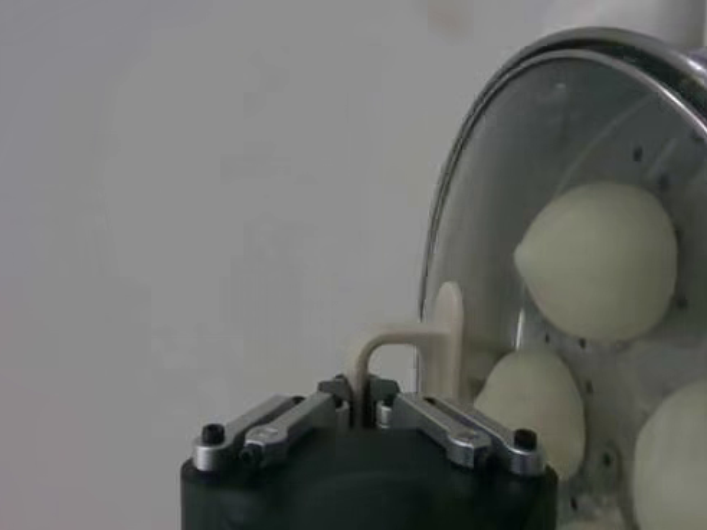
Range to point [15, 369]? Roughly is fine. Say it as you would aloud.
Nineteen inches.

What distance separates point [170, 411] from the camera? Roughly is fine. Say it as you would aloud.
Nineteen inches.

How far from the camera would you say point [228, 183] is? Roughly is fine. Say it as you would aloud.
Nineteen inches.

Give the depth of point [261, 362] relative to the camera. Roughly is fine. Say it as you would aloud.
Nineteen inches.

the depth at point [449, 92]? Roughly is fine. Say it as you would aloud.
Twenty inches.

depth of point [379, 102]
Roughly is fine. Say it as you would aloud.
Nineteen inches.

